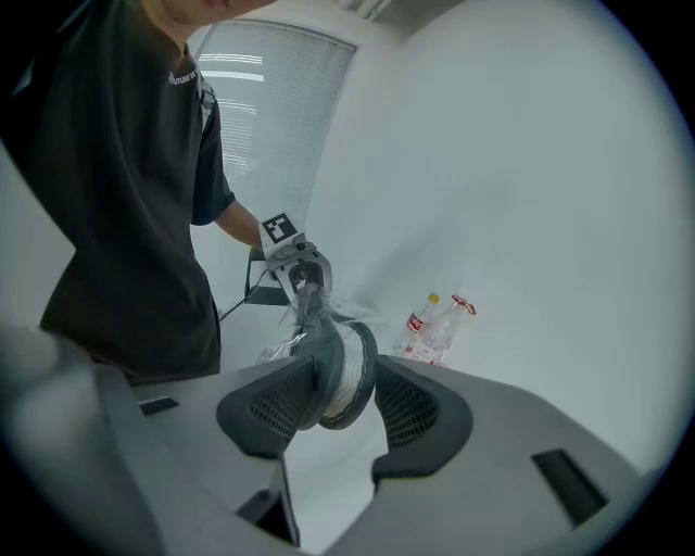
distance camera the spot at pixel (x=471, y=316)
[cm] 34.3 centimeters.
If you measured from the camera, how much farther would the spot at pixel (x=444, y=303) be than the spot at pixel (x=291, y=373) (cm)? 33.5 centimeters.
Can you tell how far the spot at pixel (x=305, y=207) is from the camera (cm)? 119.9 centimeters.
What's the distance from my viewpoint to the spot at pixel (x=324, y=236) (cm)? 114.6 centimeters.
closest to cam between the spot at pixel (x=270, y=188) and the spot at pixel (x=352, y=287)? The spot at pixel (x=352, y=287).
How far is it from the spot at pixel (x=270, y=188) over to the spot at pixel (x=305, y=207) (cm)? 29.9 centimeters.
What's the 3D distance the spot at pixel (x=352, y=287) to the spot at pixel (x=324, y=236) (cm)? 48.6 centimeters.
